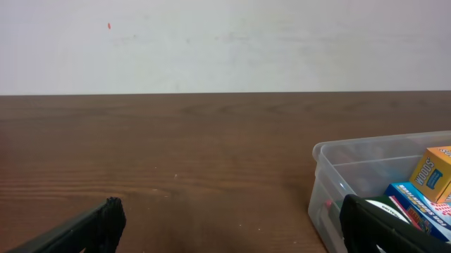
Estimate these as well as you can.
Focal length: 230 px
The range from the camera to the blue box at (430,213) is 26cm.
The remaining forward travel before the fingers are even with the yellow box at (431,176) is 15cm.
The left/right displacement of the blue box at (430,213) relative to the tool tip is 23cm right.
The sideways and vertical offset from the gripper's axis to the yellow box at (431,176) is 25cm right and 10cm down.
